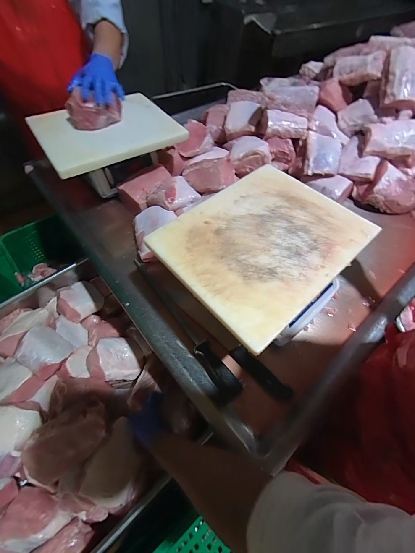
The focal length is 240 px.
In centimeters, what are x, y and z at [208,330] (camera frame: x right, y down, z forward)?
(0.3, 12.5, 54.7)

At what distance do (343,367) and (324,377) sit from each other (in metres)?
0.043

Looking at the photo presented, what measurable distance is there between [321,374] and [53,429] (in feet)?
1.841

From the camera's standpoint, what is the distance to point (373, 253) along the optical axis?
0.697 m

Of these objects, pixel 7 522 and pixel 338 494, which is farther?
pixel 7 522

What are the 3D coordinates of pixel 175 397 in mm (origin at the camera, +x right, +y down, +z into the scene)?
(-79, 303, 594)

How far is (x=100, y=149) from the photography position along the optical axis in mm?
625

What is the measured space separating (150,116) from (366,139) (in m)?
0.686

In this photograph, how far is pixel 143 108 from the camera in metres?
0.739

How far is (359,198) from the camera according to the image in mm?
805

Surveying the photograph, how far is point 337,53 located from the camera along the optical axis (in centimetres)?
86.7

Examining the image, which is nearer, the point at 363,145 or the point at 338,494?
the point at 338,494

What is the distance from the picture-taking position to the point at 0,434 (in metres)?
0.509

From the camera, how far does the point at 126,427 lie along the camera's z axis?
57.1 centimetres

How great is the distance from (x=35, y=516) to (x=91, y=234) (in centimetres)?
64.9

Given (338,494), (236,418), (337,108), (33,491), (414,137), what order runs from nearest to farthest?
(338,494) → (236,418) → (33,491) → (414,137) → (337,108)

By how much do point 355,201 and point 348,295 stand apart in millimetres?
397

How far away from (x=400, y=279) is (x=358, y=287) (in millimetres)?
132

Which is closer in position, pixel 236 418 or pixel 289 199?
pixel 236 418

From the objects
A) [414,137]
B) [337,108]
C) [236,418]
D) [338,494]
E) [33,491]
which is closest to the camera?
[338,494]

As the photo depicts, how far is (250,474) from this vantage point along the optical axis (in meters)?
0.335

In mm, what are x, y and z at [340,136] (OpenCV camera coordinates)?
(450, -477, 805)

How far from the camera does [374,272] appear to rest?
66.5 centimetres
